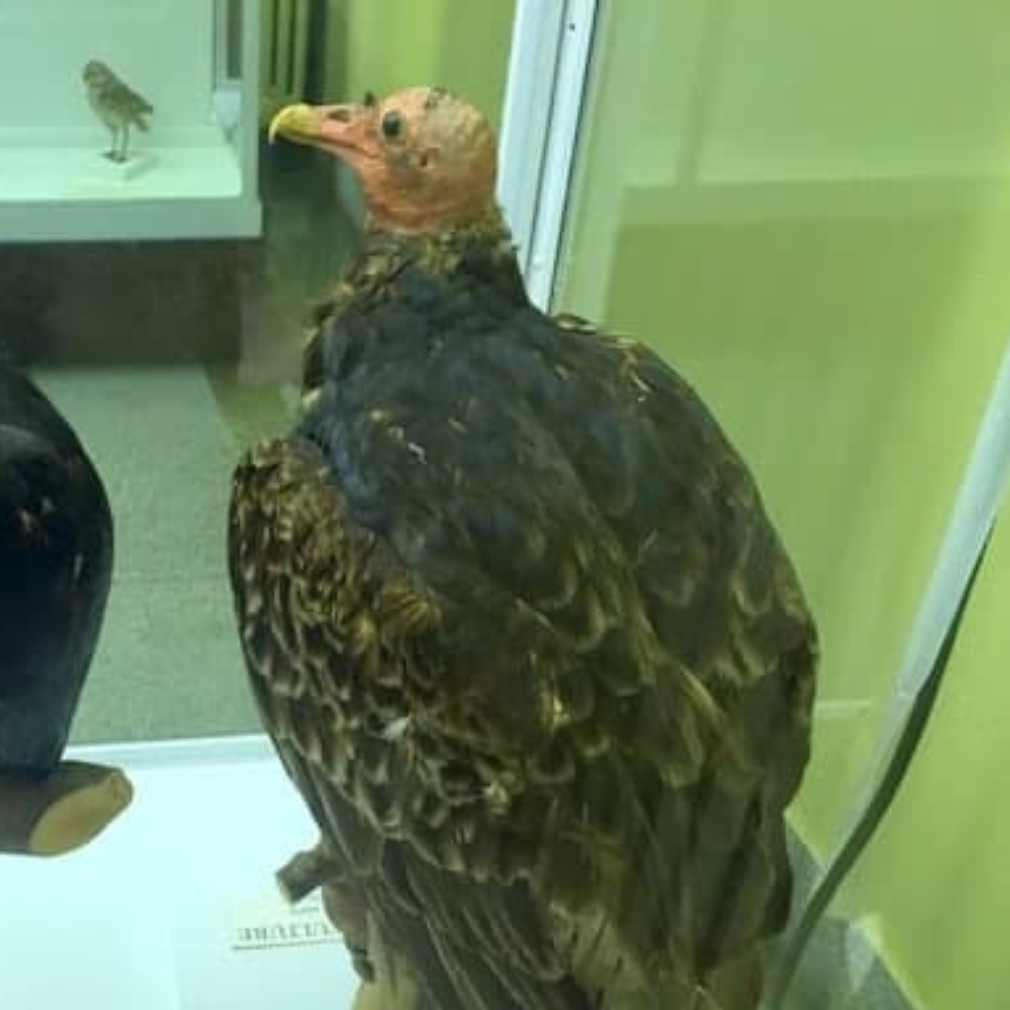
Seen from the camera, which is farther off, the small owl specimen at column 114, row 106 or the point at column 921, row 713?
Answer: the small owl specimen at column 114, row 106
Which one's further back, the point at column 866, row 468 or the point at column 417, row 652?
Answer: the point at column 866, row 468
If I'm looking through this camera, how far away is the point at column 592, row 275? No need to be exact.
Answer: around 4.2m
What is the true 3D distance from the point at column 417, row 652 to the small owl specimen at column 114, row 106? No need to be exact.
Answer: around 2.1m
